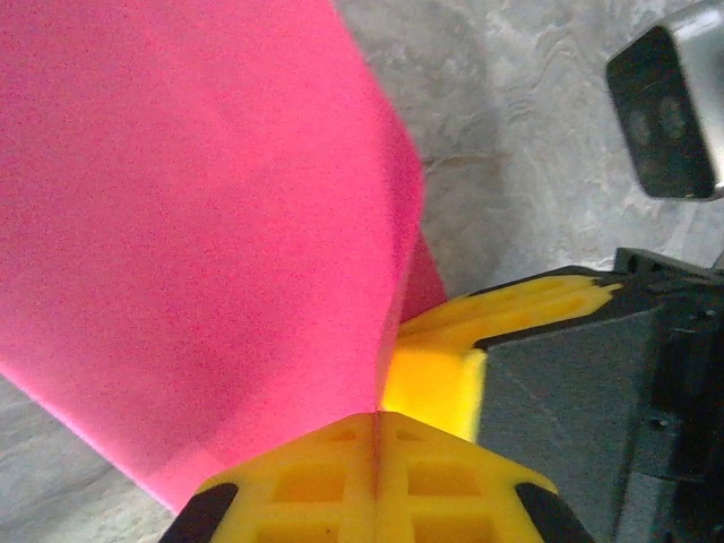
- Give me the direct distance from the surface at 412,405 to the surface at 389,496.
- about 53 mm
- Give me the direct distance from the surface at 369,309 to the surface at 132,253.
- about 61 mm
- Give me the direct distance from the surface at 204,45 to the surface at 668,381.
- about 121 mm
